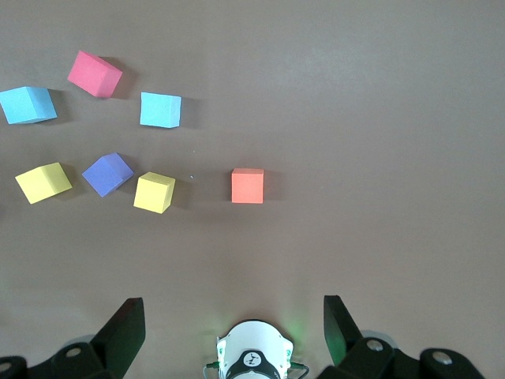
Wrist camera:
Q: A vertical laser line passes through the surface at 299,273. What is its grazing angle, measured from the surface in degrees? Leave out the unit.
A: 90
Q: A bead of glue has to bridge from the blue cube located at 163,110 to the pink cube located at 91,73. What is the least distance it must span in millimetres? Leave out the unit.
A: 67
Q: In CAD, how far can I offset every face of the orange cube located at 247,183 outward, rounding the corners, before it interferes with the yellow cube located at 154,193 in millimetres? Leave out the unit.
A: 126
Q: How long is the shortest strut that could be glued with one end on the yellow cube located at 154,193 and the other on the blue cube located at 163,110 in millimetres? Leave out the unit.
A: 101
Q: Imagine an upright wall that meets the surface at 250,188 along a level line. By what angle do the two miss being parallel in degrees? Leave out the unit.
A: 90
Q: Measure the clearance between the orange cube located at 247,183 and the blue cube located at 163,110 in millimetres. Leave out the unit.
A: 139
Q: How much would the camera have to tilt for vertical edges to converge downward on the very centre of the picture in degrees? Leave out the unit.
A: 15
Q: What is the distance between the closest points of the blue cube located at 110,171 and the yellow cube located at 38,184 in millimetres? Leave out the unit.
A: 65
